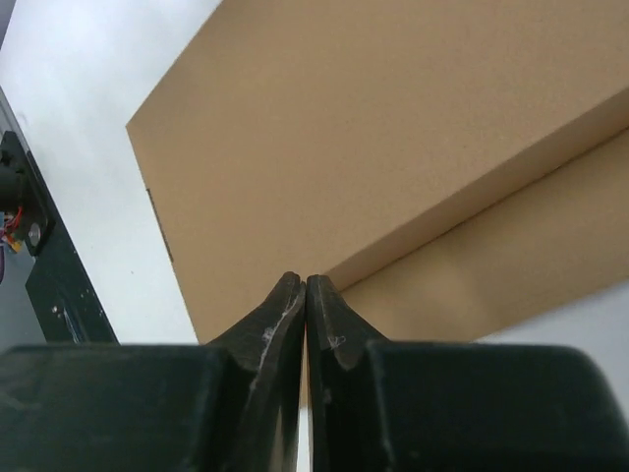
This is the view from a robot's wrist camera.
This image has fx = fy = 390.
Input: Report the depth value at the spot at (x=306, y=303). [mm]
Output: Approximately 122 millimeters
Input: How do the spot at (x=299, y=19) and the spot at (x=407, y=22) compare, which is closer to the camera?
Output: The spot at (x=407, y=22)
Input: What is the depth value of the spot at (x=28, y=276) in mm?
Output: Approximately 522 millimeters
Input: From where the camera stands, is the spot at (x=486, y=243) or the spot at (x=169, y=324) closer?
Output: The spot at (x=486, y=243)
